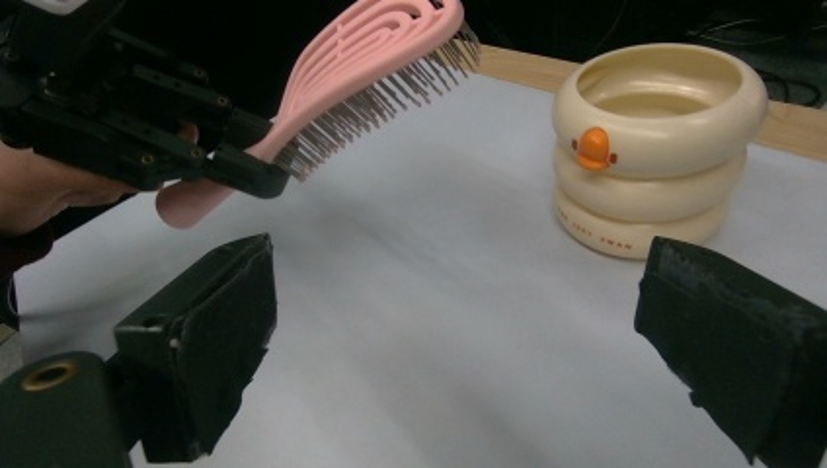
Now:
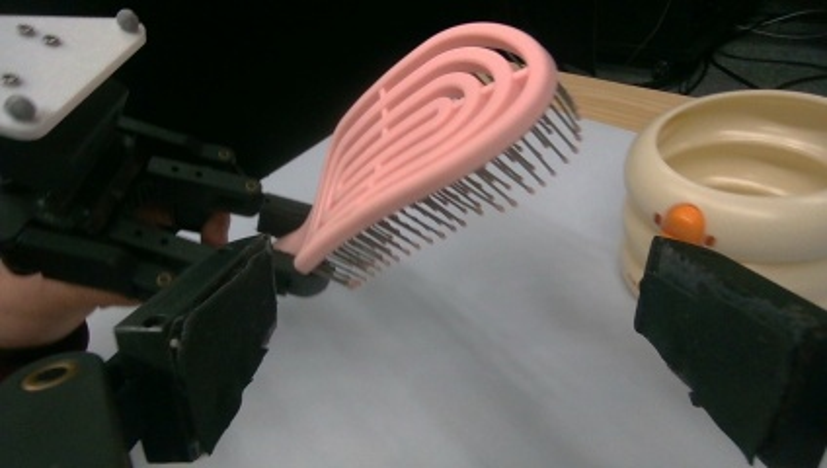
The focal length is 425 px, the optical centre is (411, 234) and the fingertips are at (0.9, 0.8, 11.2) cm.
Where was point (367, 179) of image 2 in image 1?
[323, 86]
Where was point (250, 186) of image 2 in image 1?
[221, 100]
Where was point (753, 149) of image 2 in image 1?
[659, 97]
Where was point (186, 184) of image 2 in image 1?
[166, 91]
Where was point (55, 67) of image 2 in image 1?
out of view
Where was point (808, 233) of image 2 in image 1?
[689, 148]
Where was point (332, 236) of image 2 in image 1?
[292, 123]
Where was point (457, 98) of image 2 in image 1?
[395, 28]
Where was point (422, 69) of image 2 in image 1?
[370, 9]
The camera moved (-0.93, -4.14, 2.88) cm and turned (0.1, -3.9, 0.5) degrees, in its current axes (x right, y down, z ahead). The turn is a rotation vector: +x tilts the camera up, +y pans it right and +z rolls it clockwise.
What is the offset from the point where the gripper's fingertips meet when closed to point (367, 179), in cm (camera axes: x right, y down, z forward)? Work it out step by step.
Match in image 1: (323, 86)
Lens distortion: small
With the camera's turn undone = (323, 86) rotated by (-0.1, 3.9, -0.5) degrees = (352, 89)
Shift in y = 89 - 179 = -90 px
Pixels from centre = 89 - 234 = -145 px
Depth = (focal length · move down - pixels from centre · move ahead) / shift = (425 · (-4.14) - (-145) · 2.88) / (-90) = (-1759.5 - (-417.6)) / (-90) = -1341.9 / (-90) = 14.9 cm
Right of the camera = (x - centre x) · depth / focal length = (367 - 411) · 14.9 / 425 = -1.5 cm
Down from the camera = (y - centre y) · depth / focal length = (179 - 234) · 14.9 / 425 = -1.9 cm
Offset = (right, down, depth) - fingertips = (-1.5, -1.9, 14.9) - (0.9, 0.8, 11.2) = (-2.4, -2.7, 3.7) cm
Between the fingers? no
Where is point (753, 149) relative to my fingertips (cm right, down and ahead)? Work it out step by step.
Match in image 1: (659, 97)
Lens distortion: small
With the camera's turn undone = (659, 97) rotated by (-0.1, 3.9, -0.5) degrees = (698, 89)
Shift in y = 89 - 149 = -60 px
Pixels from centre = 89 - 234 = -145 px
Depth = (focal length · move down - pixels from centre · move ahead) / shift = (425 · (-4.14) - (-145) · 2.88) / (-60) = (-1759.5 - (-417.6)) / (-60) = -1341.9 / (-60) = 22.4 cm
Right of the camera ≈ 18.3 cm
Down from the camera ≈ -4.5 cm
Offset = (right, down, depth) - fingertips = (18.3, -4.5, 22.4) - (0.9, 0.8, 11.2) = (17.4, -5.3, 11.2) cm
Between the fingers? no
